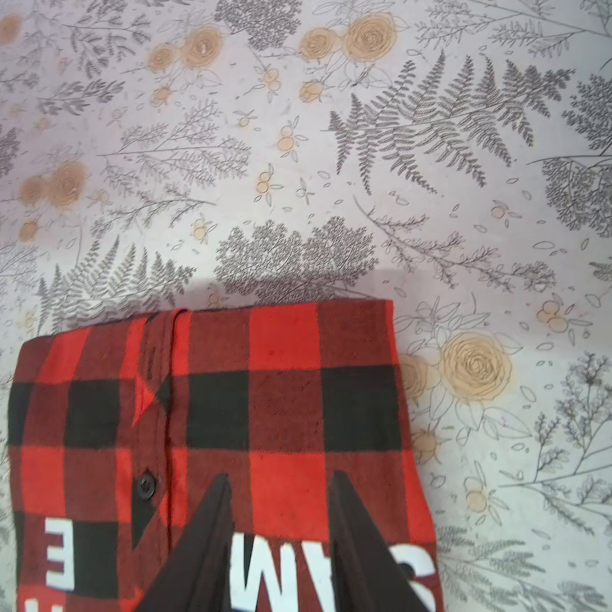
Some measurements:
the cloth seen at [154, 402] L/R of the gripper ... left
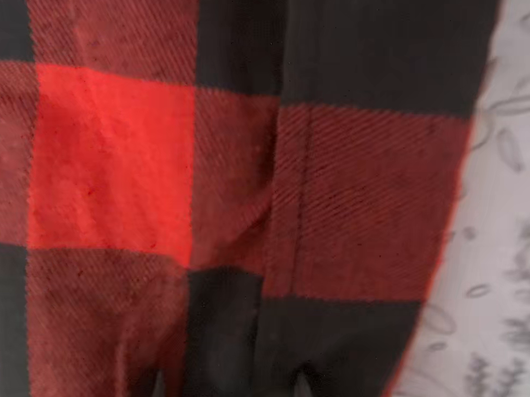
the cloth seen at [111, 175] L/R of the gripper ... left
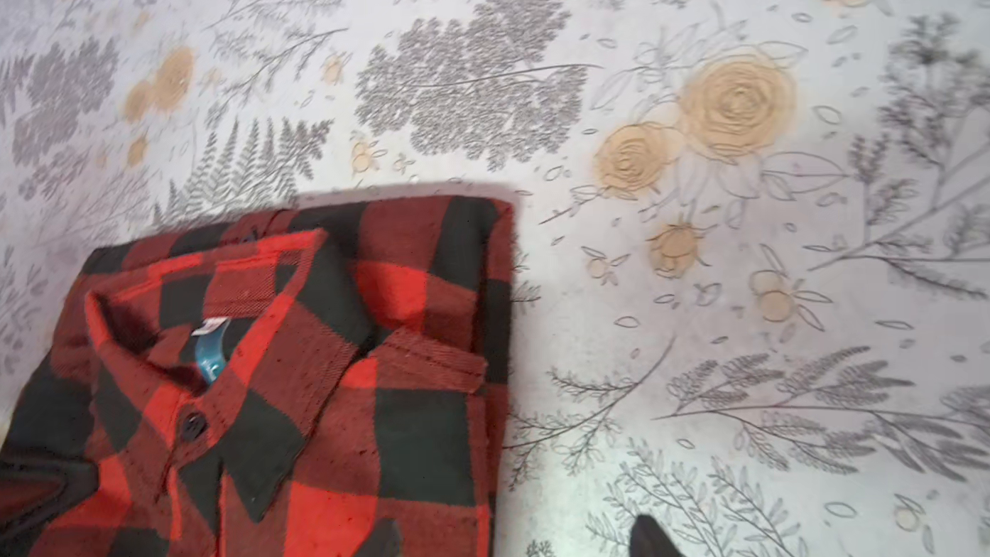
the shirt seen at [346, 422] L/R of the gripper ... left
